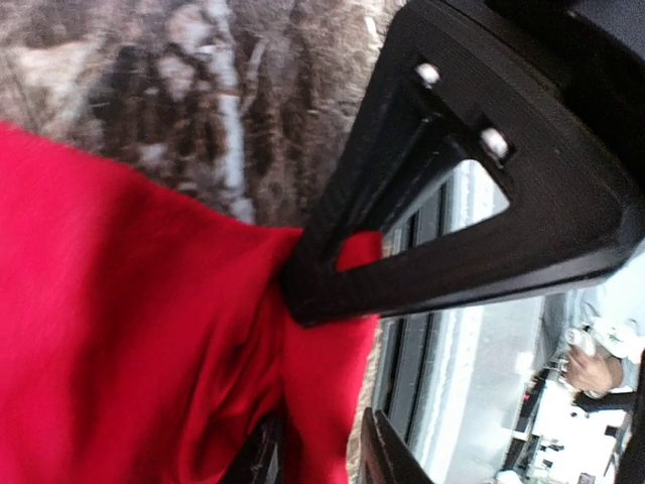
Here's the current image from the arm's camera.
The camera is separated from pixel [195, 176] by 76 mm.
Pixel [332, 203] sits 80 mm from the camera.
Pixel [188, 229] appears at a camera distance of 77 mm.
